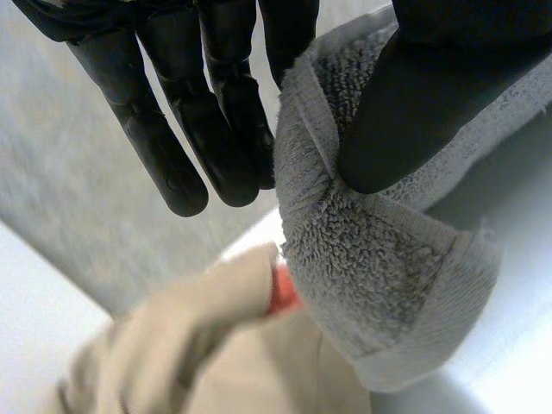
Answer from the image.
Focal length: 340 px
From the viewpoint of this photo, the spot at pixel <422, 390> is 8.5 inches away.
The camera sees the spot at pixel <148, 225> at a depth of 26.4 inches.
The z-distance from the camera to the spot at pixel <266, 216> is 28.5 inches.
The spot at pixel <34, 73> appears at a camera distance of 22.5 inches.
